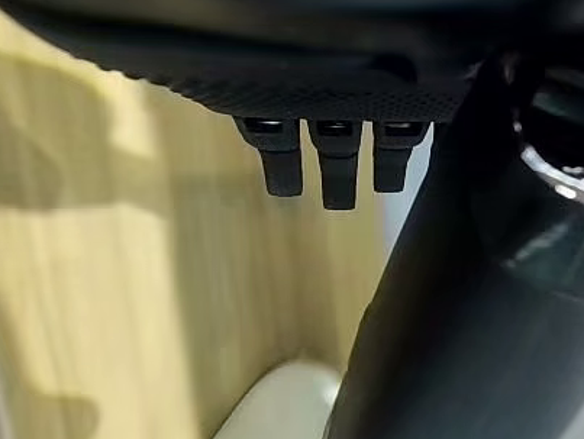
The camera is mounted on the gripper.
Input: How much more remote from the camera is pixel x=267, y=148 than pixel x=497, y=242? No need to be exact.
Output: Around 7 centimeters, I think.
Input: How much distance separates the camera from pixel x=257, y=84? No need to be exact.
Output: Roughly 7 centimeters from the viewpoint.
Input: Tell me the distance from the camera to pixel x=261, y=90. No need to be exact.
Output: Its depth is about 7 centimeters.
Input: If I'm looking through this camera, how far away is pixel x=420, y=194? No need to be exact.
Output: 7 centimeters.
Input: whether pixel x=460, y=260 is farther from the viewer than pixel x=57, y=100
Answer yes or no.
Output: no
Input: Pixel x=267, y=148 to pixel x=257, y=84, how far? No need to be exact.
Output: 6 centimeters
